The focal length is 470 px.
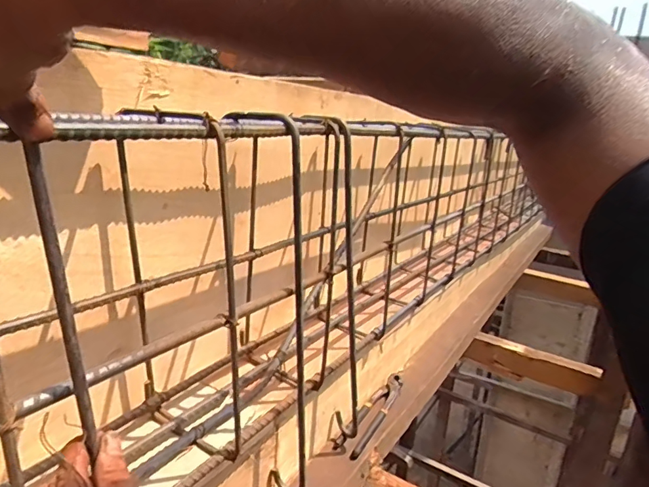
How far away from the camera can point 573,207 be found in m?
0.23

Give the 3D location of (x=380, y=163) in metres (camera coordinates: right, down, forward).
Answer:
(0.116, -0.165, 0.965)

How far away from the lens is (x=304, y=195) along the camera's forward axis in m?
0.80

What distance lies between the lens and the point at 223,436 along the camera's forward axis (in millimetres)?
525

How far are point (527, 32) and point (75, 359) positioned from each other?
31.5 cm

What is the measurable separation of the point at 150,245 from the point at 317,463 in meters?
0.39

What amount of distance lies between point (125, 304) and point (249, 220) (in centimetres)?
20.3

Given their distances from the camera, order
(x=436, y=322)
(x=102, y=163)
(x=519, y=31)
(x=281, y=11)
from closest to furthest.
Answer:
1. (x=281, y=11)
2. (x=519, y=31)
3. (x=102, y=163)
4. (x=436, y=322)

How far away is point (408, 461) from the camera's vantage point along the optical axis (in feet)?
6.80

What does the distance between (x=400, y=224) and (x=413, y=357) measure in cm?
35.3

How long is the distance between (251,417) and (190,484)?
127mm

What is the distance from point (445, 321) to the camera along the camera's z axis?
1.14 m

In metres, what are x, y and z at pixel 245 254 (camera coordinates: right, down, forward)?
(-0.109, 0.015, 0.648)

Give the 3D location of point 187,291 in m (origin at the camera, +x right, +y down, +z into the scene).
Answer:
(-0.177, 0.061, 0.605)

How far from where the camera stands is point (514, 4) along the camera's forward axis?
20.7cm

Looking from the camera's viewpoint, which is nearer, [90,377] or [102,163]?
[90,377]

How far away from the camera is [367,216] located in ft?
3.06

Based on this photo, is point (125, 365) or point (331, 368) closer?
point (125, 365)

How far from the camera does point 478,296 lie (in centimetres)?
134.7

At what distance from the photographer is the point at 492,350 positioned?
1.20 m

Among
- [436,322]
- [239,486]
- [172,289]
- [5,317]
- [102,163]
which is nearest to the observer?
[5,317]

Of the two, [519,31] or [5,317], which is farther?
[5,317]

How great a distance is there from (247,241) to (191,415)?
9.39 inches
